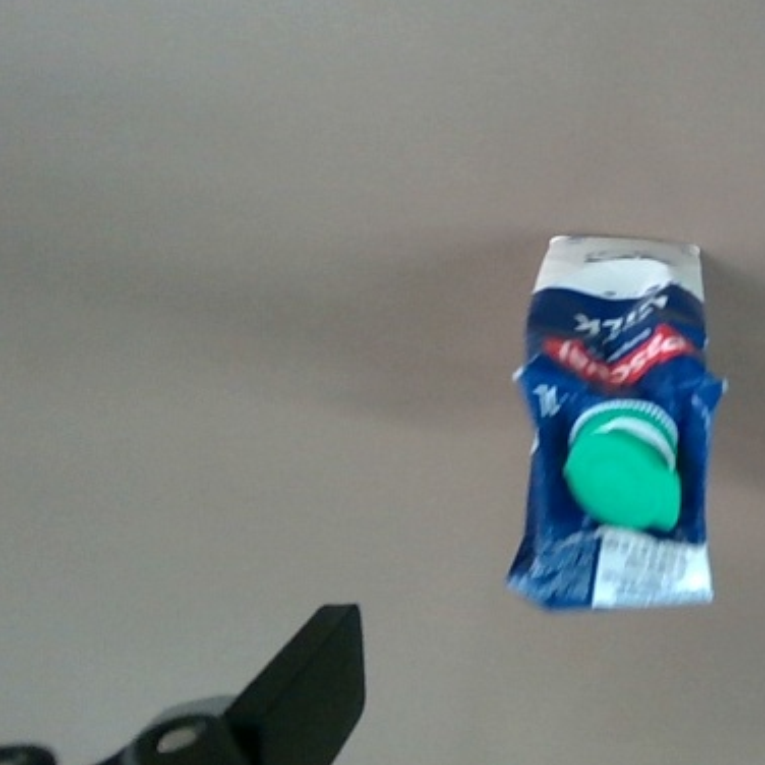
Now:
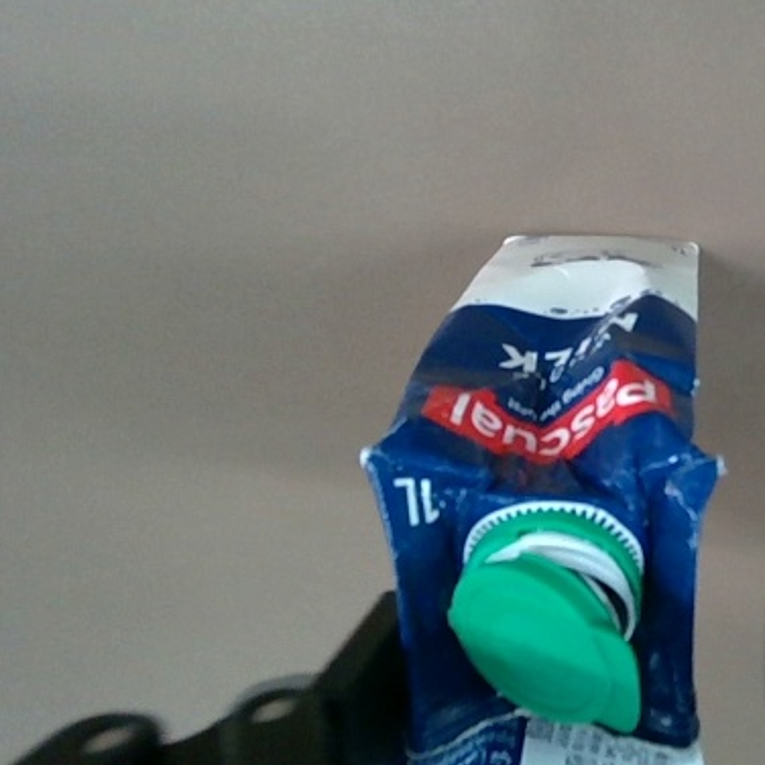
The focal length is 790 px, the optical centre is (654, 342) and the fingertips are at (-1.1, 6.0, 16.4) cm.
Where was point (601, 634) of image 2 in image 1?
[658, 472]
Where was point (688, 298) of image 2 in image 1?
[697, 287]
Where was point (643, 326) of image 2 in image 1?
[671, 305]
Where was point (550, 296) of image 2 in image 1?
[602, 283]
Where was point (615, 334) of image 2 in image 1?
[654, 309]
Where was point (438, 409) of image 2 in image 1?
[552, 350]
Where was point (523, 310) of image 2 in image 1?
[586, 292]
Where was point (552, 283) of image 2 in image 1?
[603, 274]
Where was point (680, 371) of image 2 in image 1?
[696, 334]
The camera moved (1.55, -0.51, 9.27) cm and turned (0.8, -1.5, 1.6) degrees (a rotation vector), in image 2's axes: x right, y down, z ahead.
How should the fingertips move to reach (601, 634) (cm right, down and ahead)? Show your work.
Match in image 1: (658, 472)
Lens distortion: small
Without the rotation = (658, 472) rotated by (-0.8, 1.5, -1.6) degrees = (683, 483)
Shift in y = 483 - 634 = -151 px
Pixels from centre = 483 - 342 = 141 px
Depth = (focal length * move down - pixels from centre * move ahead) / shift = (790 * (-0.51) - 141 * 9.27) / (-151) = (-402.9 - 1307.07) / (-151) = -1709.97 / (-151) = 11.3 cm
Right of the camera = (x - centre x) * depth / focal length = (601 - 654) * 11.3 / 790 = -0.8 cm
Down from the camera = (y - centre y) * depth / focal length = (634 - 342) * 11.3 / 790 = 4.2 cm
From the fingertips = (right, down, depth) - fingertips = (-0.8, 4.2, 11.3) - (-1.1, 6.0, 16.4) = (0.3, -1.8, -5.1) cm
Between the fingers? no
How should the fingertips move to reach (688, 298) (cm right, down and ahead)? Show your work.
Match in image 1: (697, 287)
Lens distortion: small
Without the rotation = (697, 287) rotated by (-0.8, 1.5, -1.6) degrees = (716, 297)
Shift in x = 716 - 688 = 28 px
Pixels from centre = 716 - 654 = 62 px
Depth = (focal length * move right - pixels from centre * move ahead) / shift = (790 * 1.55 - 62 * 9.27) / 28 = (1224.5 - 574.74) / 28 = 649.76 / 28 = 23.2 cm
Right of the camera = (x - centre x) * depth / focal length = (688 - 654) * 23.2 / 790 = 1.0 cm
Down from the camera = (y - centre y) * depth / focal length = (298 - 342) * 23.2 / 790 = -1.3 cm
From the fingertips = (right, down, depth) - fingertips = (1.0, -1.3, 23.2) - (-1.1, 6.0, 16.4) = (2.1, -7.3, 6.8) cm
Between the fingers? no
